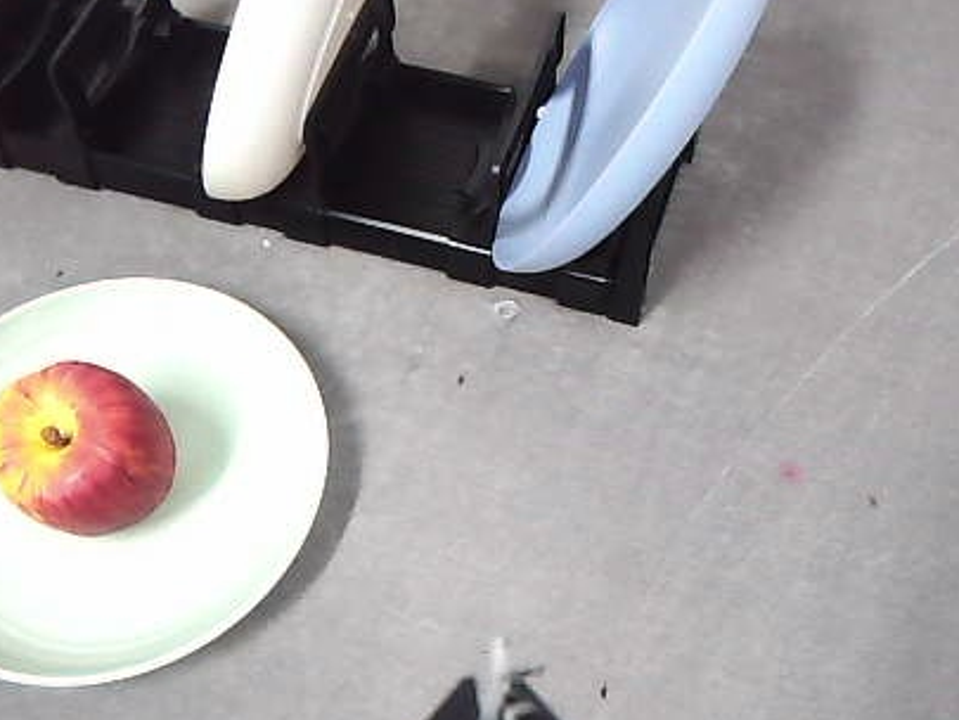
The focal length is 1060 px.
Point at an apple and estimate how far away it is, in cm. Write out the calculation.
Pixel: (79, 439)
Edge pixels: (45, 367), (113, 529)
Size in the image = √((113 − 45)² + (529 − 367)²) = 176 px
Real size ≈ 7.1 cm
Distance = focal length × real size / size in the image = 1060 × 7.1 / 176 = 42.8 cm
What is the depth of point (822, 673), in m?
0.443
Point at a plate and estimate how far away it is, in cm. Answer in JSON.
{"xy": [36, 605], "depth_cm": 46.2}
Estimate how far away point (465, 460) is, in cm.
49.2
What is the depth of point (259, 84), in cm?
40.8
